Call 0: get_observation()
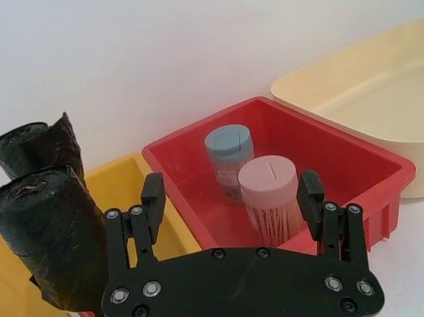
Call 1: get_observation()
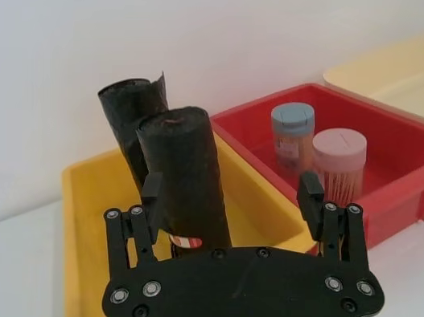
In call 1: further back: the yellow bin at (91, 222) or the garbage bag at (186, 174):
The yellow bin.
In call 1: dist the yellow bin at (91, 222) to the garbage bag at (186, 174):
19.9 centimetres.
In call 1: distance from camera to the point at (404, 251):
28.1 centimetres.
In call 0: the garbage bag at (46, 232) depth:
17.9 centimetres.
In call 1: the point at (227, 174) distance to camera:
35.7 centimetres.
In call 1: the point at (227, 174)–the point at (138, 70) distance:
16.7 centimetres.
